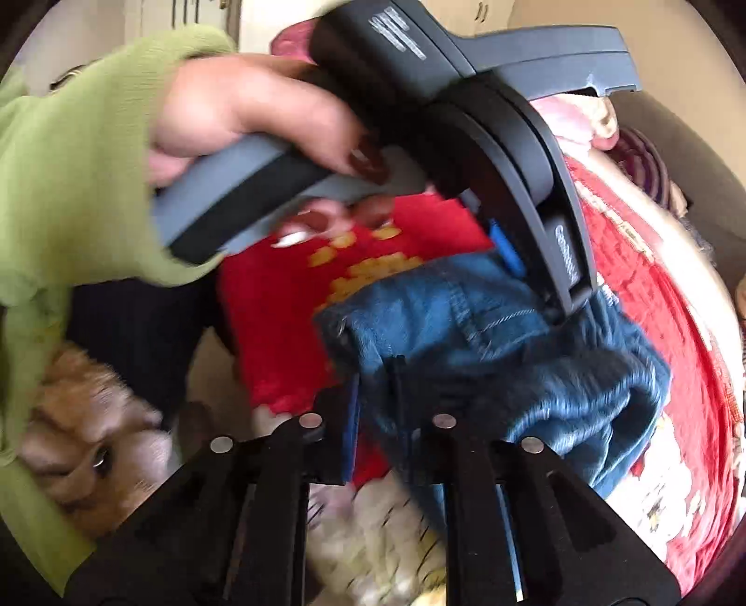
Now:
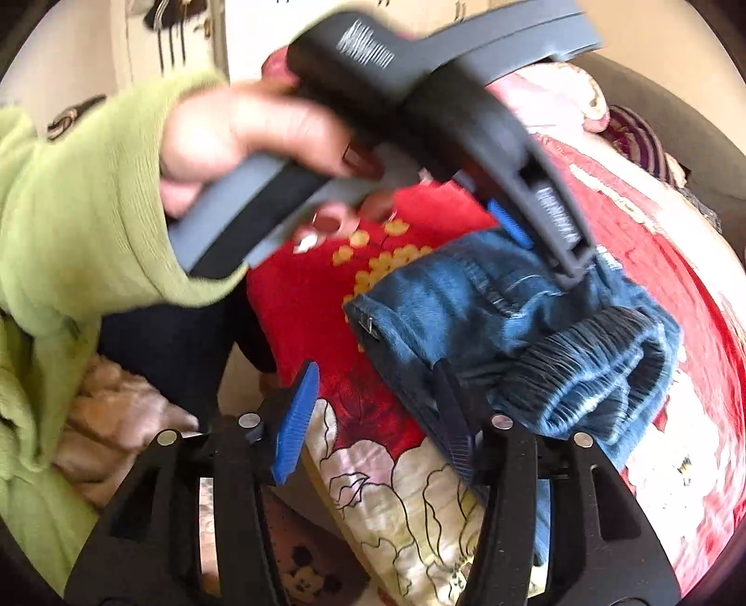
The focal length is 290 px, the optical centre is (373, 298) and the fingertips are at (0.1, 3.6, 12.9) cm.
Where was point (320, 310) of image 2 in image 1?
[290, 313]
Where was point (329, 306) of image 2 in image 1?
[301, 311]
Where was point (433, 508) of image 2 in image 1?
[392, 542]
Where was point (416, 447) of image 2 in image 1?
[379, 479]
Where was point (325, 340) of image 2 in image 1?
[291, 347]
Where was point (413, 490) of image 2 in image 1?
[373, 523]
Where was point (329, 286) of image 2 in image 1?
[304, 288]
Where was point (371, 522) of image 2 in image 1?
[328, 546]
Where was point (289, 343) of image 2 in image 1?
[253, 345]
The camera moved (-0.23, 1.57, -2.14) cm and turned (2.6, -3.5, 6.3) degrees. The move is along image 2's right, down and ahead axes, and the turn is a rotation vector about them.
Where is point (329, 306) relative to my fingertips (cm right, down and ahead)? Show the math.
Match in image 1: (301, 311)
Lens distortion: small
With the camera's turn undone = (301, 311) rotated by (-2.6, 3.5, -6.3) degrees = (322, 331)
Parallax in y = 331 - 306 = 25 px
Pixels from centre = 331 - 298 = 33 px
Depth = (focal length × move down - pixels from centre × move ahead) / parallax = (290 × 1.57 - 33 × (-2.14)) / 25 = (455.3 - (-70.62)) / 25 = 525.92 / 25 = 21.0 cm
Right of the camera = (x - centre x) × depth / focal length = (329 - 373) × 21.0 / 290 = -3.2 cm
Down from the camera = (y - centre y) × depth / focal length = (306 - 298) × 21.0 / 290 = 0.6 cm
Offset = (right, down, depth) - fingertips = (-3.2, 0.6, 21.0) - (0.1, 3.6, 12.9) = (-3.3, -3.0, 8.1) cm
Between the fingers? no
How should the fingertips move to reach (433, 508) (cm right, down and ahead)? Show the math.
Match in image 1: (392, 542)
Lens distortion: too large to triangulate
Depth ≈ 12.5 cm
Right of the camera ≈ 3.3 cm
Down from the camera ≈ 11.5 cm
Offset = (right, down, depth) - fingertips = (3.3, 11.5, 12.5) - (0.1, 3.6, 12.9) = (3.2, 7.9, -0.4) cm
Between the fingers? no
